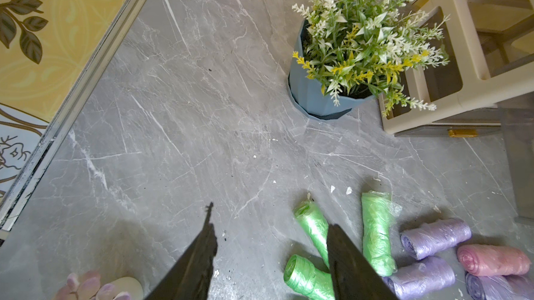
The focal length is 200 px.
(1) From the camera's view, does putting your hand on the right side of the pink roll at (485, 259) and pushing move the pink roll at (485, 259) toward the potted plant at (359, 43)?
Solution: yes
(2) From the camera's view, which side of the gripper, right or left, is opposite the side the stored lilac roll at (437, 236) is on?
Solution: left
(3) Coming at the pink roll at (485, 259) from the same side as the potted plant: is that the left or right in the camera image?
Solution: left
